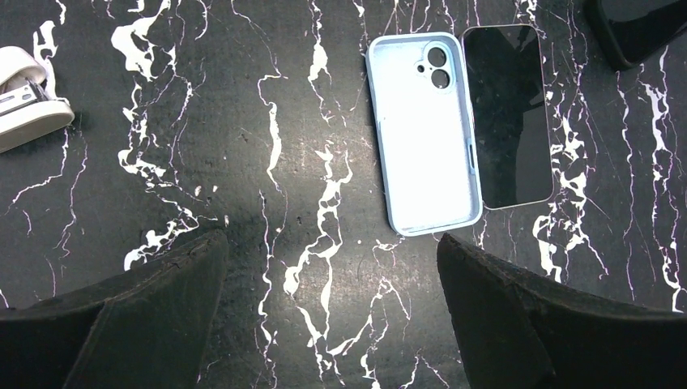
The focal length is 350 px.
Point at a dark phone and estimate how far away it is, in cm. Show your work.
Location: (501, 46)
Edges: (498, 26), (521, 203)
Span in the image = √((521 − 498)² + (203 − 26)²) = 178 px
Actual span ≈ 14.7 cm
Distance from the camera = focal length × actual span / span in the image = 350 × 14.7 / 178 = 28.9 cm
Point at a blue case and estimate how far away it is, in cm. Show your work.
Location: (423, 113)
Edges: (411, 34), (439, 230)
Span in the image = √((439 − 411)² + (230 − 34)²) = 198 px
Actual span ≈ 15.2 cm
Distance from the camera = focal length × actual span / span in the image = 350 × 15.2 / 198 = 26.9 cm
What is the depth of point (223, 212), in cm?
24.6
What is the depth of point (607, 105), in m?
0.312
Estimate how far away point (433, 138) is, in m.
0.274
